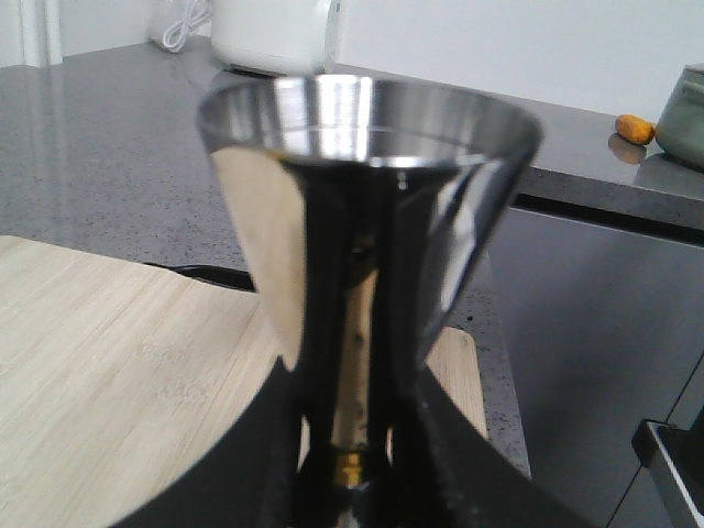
Q: Range to the spot at (620, 193)?
A: Looks like 27.7 inches.
Q: Is the spot at (55, 42) less than 20 inches out from the lens?
A: No
Q: Distance of the spot at (92, 353) from the lens?
A: The camera is 9.4 inches from the spot at (92, 353).
Q: In terms of depth, which comes first from the camera: the spot at (151, 483) or the spot at (523, 458)?
A: The spot at (151, 483) is nearer.
Q: Depth-wise, which is further back, the spot at (512, 58) or the spot at (97, 505)?
A: My answer is the spot at (512, 58).
